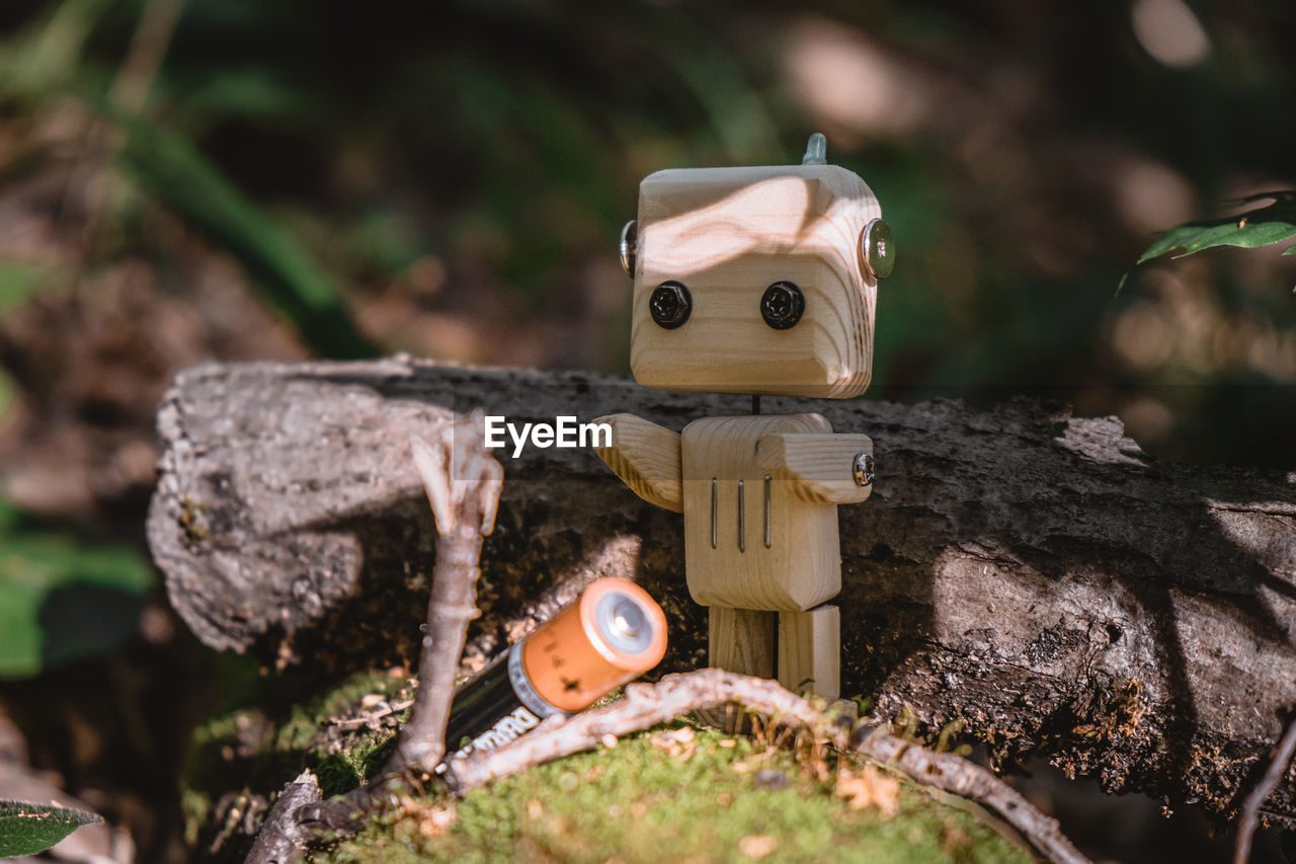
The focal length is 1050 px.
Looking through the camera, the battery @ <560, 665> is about 15 centimetres away.
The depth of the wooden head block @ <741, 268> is 16 centimetres.
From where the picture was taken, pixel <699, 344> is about 16 centimetres away.
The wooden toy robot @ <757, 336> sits 16 centimetres from the camera.
